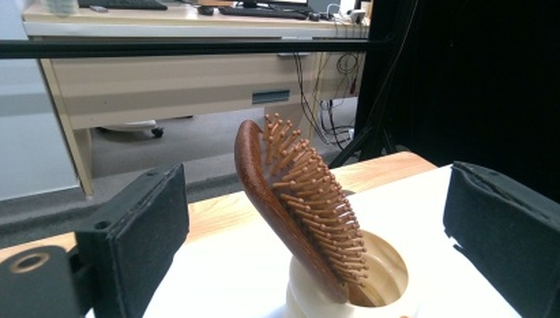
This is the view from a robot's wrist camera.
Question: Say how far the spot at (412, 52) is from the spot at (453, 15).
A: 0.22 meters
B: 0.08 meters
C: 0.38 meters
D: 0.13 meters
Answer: A

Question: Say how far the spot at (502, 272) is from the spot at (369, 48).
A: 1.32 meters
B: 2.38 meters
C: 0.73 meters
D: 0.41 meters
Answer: A

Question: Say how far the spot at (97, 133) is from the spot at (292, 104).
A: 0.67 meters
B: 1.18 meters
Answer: B

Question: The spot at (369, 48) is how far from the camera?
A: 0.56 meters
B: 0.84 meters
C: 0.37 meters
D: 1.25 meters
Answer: D

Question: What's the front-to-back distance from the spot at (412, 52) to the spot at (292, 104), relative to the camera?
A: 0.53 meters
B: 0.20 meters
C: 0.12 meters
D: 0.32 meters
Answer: D

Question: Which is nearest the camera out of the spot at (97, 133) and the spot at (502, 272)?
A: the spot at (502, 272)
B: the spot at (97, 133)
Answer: A

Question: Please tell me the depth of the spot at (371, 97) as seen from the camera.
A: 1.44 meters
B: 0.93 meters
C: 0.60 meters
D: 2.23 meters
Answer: A

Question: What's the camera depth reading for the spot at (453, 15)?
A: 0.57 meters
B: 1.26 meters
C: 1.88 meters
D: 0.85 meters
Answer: B

